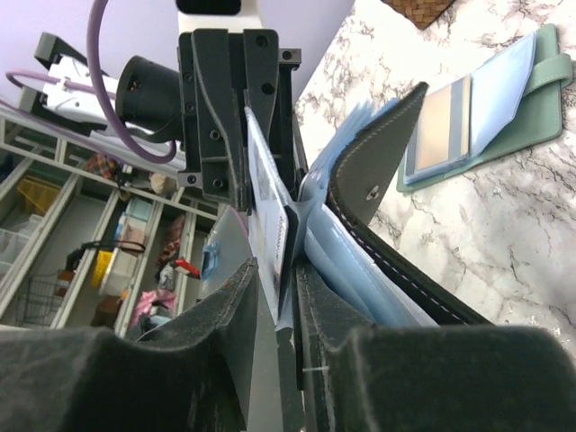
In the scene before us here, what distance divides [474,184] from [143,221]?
2.683 m

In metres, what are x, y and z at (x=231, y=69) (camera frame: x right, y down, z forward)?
(-0.034, -0.086, 0.203)

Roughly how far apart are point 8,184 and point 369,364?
2985mm

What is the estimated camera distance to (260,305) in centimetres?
62.4

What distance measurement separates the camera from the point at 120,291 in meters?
2.308

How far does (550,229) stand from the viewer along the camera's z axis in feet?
0.767

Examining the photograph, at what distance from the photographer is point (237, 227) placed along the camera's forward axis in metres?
0.924

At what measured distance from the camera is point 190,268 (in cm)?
109.7

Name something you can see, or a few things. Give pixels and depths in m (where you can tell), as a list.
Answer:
- black cover (378, 172)
- open teal wallet (504, 100): 0.271 m
- card (265, 199): 0.145 m

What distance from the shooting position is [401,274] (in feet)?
0.349

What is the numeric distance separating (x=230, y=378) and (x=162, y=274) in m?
2.698

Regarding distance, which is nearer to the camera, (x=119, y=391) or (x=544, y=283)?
(x=119, y=391)

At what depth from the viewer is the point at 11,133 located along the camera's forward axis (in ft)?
8.077

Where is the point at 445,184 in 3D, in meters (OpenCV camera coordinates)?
(0.144, -0.032, 0.330)

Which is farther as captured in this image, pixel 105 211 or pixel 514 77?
pixel 105 211

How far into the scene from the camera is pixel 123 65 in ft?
2.504

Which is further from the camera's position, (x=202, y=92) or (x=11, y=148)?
(x=11, y=148)

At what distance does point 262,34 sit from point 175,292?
2.393m
